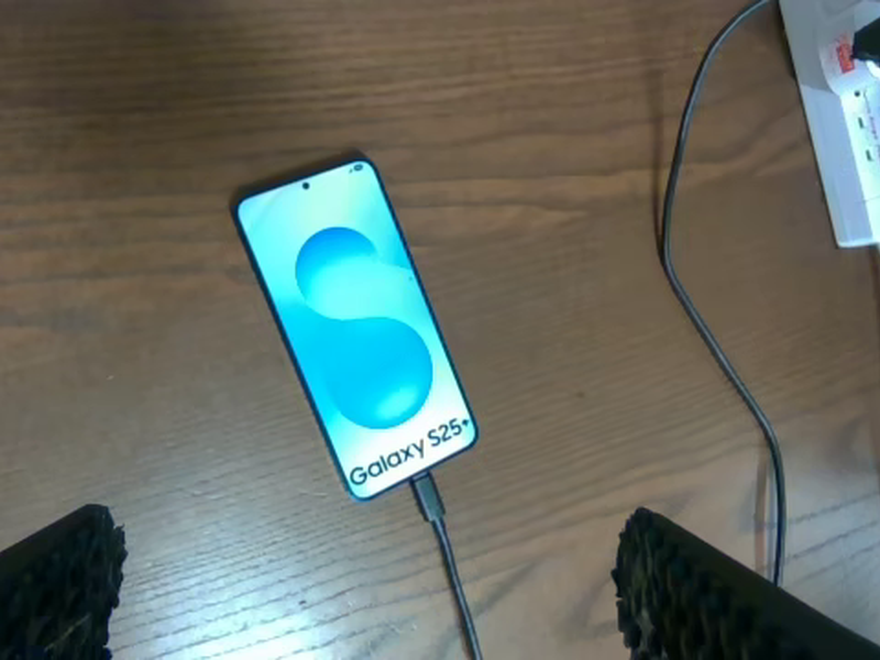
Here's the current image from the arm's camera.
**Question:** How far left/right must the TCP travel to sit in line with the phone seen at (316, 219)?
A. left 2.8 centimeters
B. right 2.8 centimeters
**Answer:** A

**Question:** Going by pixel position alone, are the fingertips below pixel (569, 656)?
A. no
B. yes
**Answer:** A

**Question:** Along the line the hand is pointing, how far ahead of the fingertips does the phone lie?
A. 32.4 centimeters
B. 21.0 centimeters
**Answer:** B

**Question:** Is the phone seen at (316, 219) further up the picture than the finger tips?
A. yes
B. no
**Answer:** A

